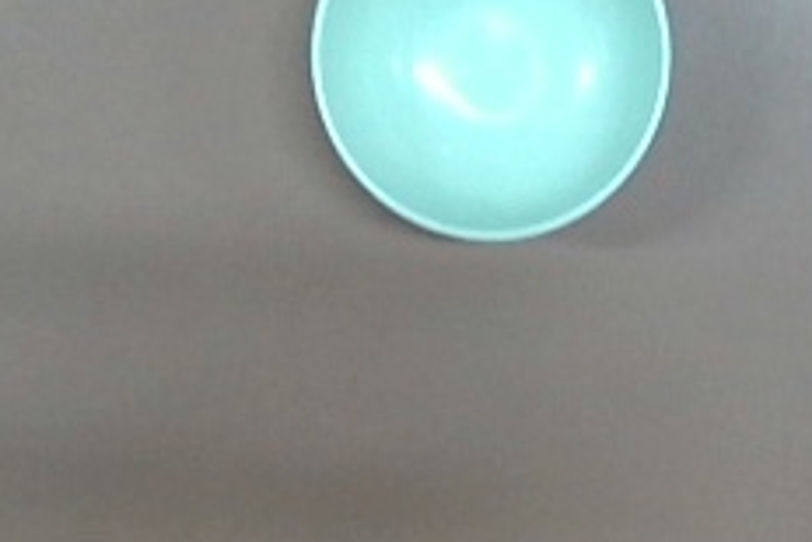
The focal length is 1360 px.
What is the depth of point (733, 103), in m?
0.558
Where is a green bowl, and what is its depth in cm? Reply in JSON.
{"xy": [495, 54], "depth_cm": 55.4}
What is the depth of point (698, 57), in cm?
55.5
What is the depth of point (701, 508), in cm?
60.0
